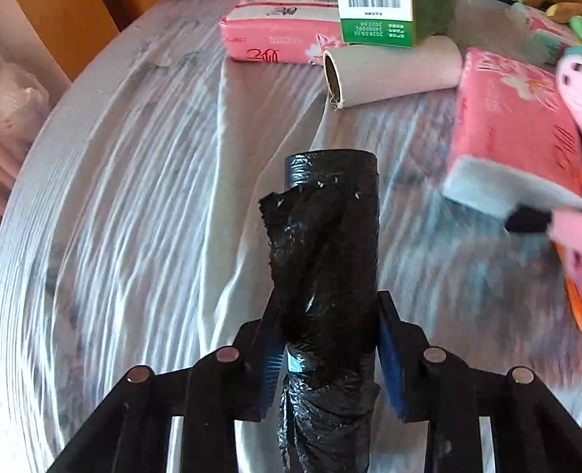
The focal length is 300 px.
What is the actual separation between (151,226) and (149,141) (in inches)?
3.16

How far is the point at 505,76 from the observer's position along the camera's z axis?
0.438ft

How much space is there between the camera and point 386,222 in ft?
0.54

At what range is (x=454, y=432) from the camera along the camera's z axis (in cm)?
4.5

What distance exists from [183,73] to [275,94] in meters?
0.11

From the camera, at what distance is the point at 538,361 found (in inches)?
4.69

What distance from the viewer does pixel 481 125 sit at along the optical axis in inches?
4.94

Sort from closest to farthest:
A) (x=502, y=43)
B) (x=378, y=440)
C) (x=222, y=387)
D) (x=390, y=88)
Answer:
(x=222, y=387), (x=378, y=440), (x=390, y=88), (x=502, y=43)

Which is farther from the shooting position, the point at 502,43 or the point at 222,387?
the point at 502,43

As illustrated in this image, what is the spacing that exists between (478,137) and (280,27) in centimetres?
16.0

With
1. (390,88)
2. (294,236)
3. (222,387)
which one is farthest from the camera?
(390,88)

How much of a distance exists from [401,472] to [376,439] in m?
0.03

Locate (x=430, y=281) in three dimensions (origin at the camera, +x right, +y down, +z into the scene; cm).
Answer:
(7.5, 2.6, 14.9)

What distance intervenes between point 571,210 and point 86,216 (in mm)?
334

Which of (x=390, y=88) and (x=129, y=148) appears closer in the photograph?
(x=390, y=88)

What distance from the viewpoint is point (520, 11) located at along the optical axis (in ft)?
0.62

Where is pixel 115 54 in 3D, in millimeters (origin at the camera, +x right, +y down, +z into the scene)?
(-256, -245, 309)

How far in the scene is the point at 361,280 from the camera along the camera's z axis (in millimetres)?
93

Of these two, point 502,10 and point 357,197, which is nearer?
point 357,197

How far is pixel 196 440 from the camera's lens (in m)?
0.05

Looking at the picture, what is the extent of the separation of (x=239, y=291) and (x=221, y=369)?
0.09 m

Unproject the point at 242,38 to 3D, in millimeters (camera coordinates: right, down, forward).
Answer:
(-44, -156, 200)

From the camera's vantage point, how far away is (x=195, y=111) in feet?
0.73
